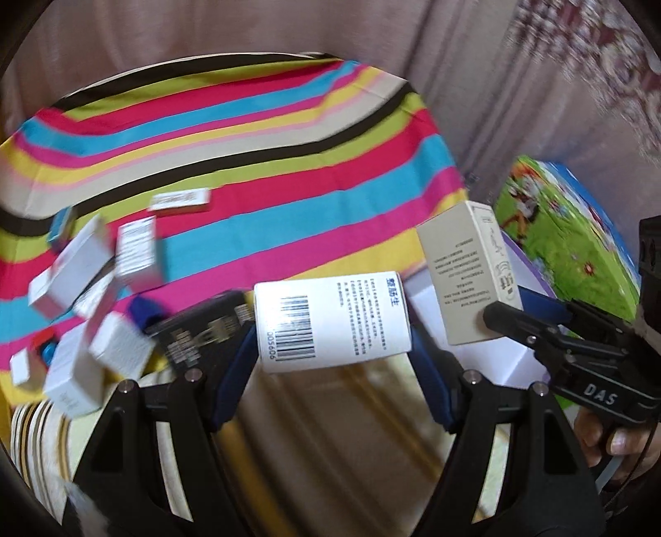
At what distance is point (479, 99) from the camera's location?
0.75 m

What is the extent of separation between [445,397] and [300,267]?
22.0 centimetres

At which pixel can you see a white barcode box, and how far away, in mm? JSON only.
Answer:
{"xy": [331, 322], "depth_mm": 99}

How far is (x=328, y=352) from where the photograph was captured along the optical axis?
0.310ft

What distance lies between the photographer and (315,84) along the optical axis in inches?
20.97

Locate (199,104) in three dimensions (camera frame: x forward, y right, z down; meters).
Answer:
(0.450, -0.309, -0.360)

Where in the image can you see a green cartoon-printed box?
[570, 231]

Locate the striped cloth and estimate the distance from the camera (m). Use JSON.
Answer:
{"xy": [269, 165], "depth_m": 0.372}

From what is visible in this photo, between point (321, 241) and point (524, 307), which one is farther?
point (321, 241)

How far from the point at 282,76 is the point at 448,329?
26.23 inches

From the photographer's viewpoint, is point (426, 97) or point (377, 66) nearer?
point (377, 66)

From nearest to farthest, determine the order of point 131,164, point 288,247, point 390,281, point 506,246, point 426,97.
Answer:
point 390,281, point 288,247, point 131,164, point 506,246, point 426,97

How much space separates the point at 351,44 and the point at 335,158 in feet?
1.33

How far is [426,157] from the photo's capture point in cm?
36.8

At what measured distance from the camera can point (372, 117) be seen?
1.469ft

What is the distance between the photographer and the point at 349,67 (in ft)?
1.68

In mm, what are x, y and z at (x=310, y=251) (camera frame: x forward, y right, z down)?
(286, -26, -9)

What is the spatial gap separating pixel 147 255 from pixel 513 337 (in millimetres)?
291

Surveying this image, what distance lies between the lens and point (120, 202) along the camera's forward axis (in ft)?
0.87

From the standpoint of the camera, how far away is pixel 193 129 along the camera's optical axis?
0.41 meters
